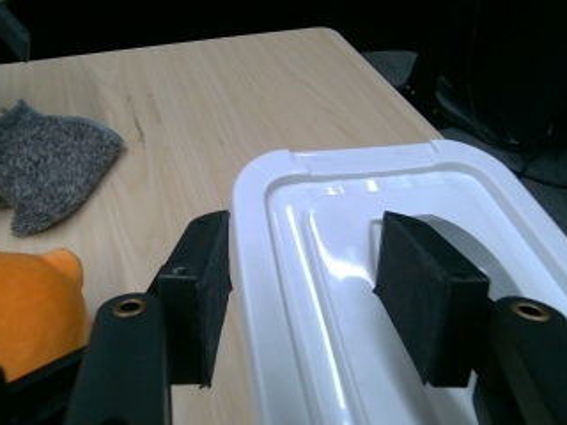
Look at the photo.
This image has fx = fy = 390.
Operator: Which one's nearer, the white lid at [459, 177] or the grey fuzzy cloth at [16, 174]?
a) the grey fuzzy cloth b) the white lid
Robot: b)
Operator: Say the depth of the point at [169, 115].
a) 443 mm b) 746 mm
Robot: a)
Operator: Based on this photo, what's the distance between the white lid at [459, 177] and the grey fuzzy cloth at [16, 174]?
a) 342 mm b) 174 mm
Robot: a)
Operator: does the point at [388, 186] sit closer to the lens than the point at [128, 248] does
a) No b) Yes
Robot: b)
Operator: Distance from the point at [169, 115] to the point at [326, 245]?
a) 324 mm b) 1467 mm c) 689 mm
Robot: a)
Operator: I'd like the distance from the camera to the point at [346, 323].
a) 164 mm b) 98 mm
Robot: a)
